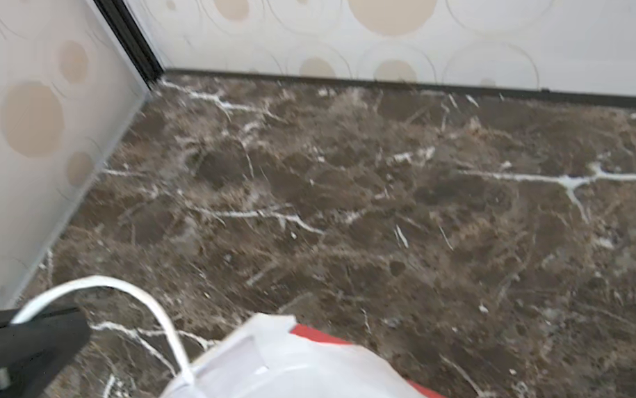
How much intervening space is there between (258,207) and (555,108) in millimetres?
336

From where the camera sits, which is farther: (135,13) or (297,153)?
(135,13)

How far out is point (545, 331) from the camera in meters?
0.437

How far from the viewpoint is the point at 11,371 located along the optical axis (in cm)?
17.1

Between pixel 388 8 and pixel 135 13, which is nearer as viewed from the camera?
pixel 388 8

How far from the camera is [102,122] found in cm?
76.9

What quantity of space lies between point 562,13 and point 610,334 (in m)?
0.301

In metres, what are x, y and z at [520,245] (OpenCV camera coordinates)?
(0.185, 0.045, 0.487)

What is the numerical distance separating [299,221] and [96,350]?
287 mm

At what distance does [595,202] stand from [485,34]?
0.212 metres

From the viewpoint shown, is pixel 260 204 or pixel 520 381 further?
pixel 260 204

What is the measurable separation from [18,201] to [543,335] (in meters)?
0.682

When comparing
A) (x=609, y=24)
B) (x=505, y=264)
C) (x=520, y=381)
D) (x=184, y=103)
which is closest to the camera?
(x=520, y=381)

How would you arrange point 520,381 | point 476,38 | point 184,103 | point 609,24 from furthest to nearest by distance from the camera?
point 184,103 > point 476,38 > point 609,24 > point 520,381

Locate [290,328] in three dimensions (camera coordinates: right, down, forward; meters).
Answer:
(-0.016, 0.063, 0.237)

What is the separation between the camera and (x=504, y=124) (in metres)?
0.570

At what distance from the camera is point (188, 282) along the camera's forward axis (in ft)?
1.783

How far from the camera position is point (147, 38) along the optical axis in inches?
31.21

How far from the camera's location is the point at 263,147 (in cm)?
63.9

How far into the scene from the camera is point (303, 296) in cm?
50.2

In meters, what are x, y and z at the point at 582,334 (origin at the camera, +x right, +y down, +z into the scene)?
(0.214, 0.109, 0.431)

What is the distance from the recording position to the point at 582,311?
1.449 ft

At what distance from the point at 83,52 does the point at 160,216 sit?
308 mm
